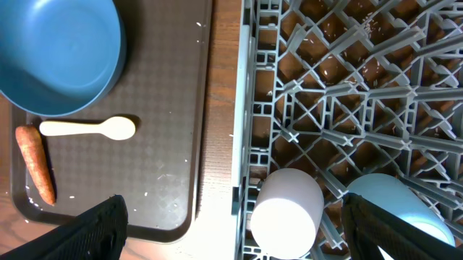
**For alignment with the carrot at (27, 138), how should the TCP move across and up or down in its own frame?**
left: 29.8 cm and down: 8.4 cm

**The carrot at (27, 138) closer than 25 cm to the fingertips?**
no

